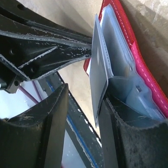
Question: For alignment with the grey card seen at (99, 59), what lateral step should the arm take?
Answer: Looks like 0.6 in right.

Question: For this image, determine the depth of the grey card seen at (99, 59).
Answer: 5.4 in, roughly.

